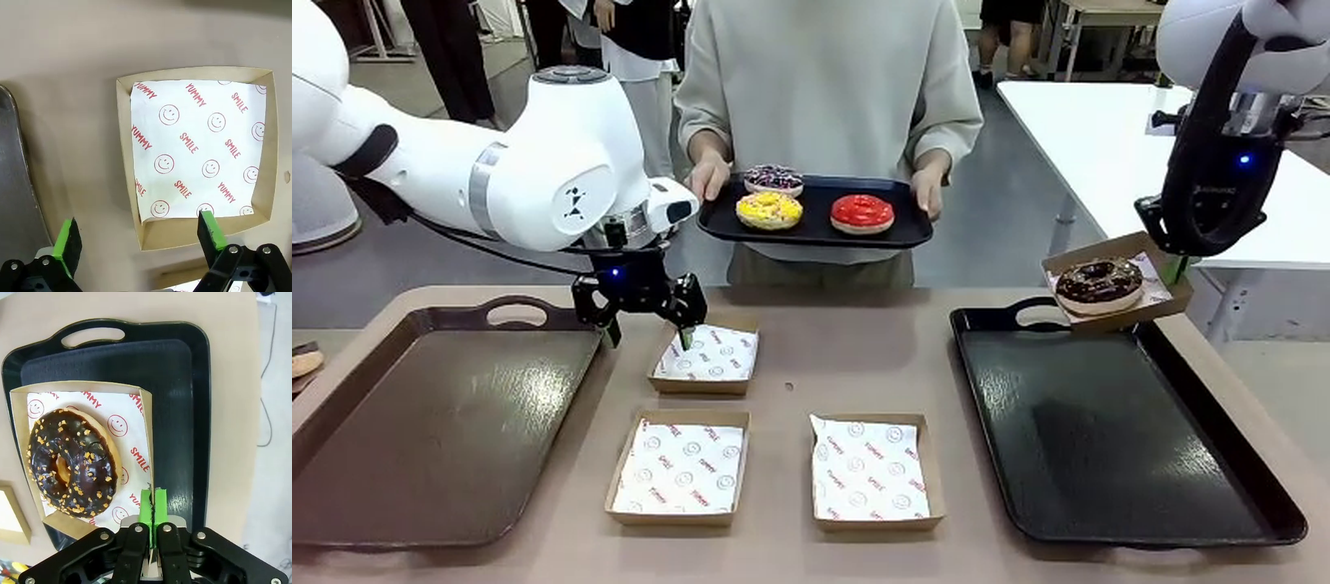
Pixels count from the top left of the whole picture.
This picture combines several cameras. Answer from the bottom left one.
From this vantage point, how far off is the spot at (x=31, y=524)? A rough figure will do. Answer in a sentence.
The spot at (x=31, y=524) is at a depth of 0.40 m.
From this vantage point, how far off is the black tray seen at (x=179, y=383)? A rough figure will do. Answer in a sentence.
The black tray seen at (x=179, y=383) is at a depth of 0.28 m.
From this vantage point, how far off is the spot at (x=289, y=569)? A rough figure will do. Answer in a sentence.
The spot at (x=289, y=569) is at a depth of 1.60 m.
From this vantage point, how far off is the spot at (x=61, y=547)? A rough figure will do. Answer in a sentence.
The spot at (x=61, y=547) is at a depth of 0.38 m.
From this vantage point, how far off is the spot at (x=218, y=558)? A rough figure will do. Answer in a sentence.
The spot at (x=218, y=558) is at a depth of 0.08 m.
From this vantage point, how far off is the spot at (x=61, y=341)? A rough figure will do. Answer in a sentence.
The spot at (x=61, y=341) is at a depth of 0.25 m.
